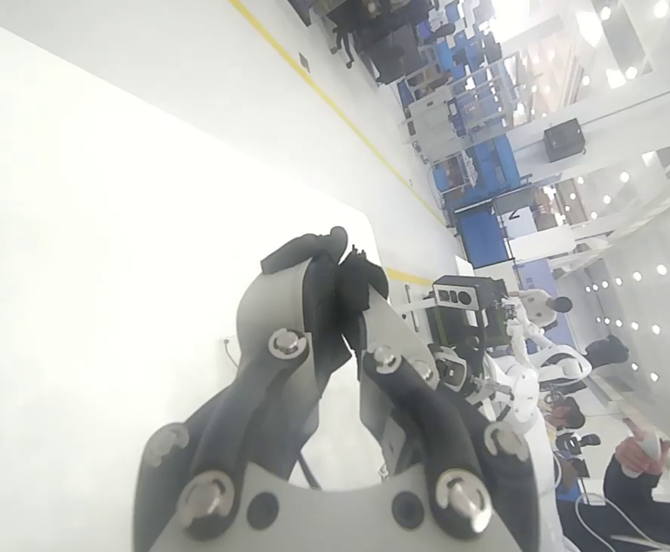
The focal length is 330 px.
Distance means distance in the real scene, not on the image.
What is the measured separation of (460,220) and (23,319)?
6.137 meters

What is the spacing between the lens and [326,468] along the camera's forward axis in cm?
52.6

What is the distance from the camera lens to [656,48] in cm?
453.3

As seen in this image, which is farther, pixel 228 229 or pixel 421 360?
pixel 228 229

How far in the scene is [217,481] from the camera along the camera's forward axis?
0.203 feet

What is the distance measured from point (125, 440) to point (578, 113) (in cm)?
673.8

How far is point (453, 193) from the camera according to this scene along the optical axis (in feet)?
18.647

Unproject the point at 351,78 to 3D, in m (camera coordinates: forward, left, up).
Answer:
(3.619, -0.189, 2.159)

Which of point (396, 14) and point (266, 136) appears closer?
point (266, 136)

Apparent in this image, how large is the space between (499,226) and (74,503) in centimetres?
628.2

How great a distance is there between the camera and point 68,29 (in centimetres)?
106.8

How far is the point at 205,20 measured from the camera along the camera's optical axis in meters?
1.683

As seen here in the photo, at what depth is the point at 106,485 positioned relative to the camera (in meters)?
0.282

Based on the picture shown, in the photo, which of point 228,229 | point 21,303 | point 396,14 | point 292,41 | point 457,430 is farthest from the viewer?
point 396,14

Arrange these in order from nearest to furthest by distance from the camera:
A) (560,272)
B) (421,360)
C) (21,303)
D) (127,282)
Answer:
(421,360)
(21,303)
(127,282)
(560,272)

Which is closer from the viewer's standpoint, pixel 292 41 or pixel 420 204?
pixel 292 41

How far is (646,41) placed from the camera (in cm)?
460.6

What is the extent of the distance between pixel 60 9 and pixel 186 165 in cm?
112.9

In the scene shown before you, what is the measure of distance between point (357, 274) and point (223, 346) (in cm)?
34.2

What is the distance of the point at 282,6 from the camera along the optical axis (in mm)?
2503

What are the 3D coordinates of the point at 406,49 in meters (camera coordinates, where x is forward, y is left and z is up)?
(4.167, -0.905, 2.862)

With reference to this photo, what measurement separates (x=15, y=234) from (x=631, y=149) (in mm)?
6872

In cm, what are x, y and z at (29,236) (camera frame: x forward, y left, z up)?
(28.4, 25.0, 3.3)
